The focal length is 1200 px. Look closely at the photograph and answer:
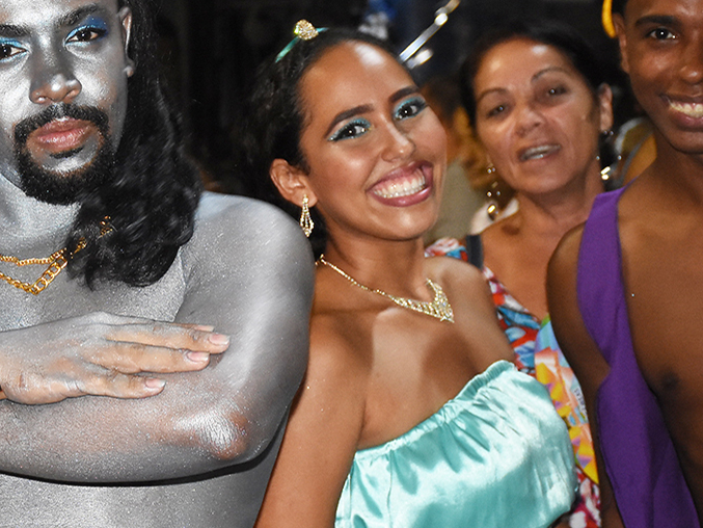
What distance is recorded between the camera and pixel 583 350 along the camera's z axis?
106 inches

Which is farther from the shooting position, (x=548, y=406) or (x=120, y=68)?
(x=548, y=406)

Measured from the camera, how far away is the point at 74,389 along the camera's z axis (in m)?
1.42

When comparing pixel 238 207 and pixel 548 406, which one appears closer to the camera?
pixel 238 207

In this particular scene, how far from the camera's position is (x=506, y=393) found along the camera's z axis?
2.21 metres

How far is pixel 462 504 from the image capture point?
79.8 inches

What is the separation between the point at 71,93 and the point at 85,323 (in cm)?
32

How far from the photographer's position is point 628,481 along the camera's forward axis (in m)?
2.60

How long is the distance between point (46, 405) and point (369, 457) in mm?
756

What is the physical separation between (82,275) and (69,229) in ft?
0.27

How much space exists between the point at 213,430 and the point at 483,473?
29.4 inches

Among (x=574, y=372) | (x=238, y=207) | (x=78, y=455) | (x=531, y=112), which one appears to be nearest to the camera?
(x=78, y=455)

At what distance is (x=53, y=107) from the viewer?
61.1 inches

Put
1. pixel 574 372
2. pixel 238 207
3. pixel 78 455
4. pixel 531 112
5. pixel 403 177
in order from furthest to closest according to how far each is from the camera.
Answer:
pixel 531 112 → pixel 574 372 → pixel 403 177 → pixel 238 207 → pixel 78 455

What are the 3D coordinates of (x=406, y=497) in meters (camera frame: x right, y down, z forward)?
(0.09, 0.39, 2.02)

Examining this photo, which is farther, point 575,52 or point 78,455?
point 575,52

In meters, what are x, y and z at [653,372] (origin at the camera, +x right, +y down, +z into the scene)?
(0.64, 0.23, 2.60)

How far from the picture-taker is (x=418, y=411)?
2111 mm

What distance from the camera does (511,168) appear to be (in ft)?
10.8

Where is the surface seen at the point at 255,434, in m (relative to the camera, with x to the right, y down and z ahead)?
(-0.12, 0.21, 1.46)

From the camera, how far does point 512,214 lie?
11.1ft

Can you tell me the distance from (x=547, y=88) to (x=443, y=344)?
128 cm

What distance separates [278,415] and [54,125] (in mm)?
479
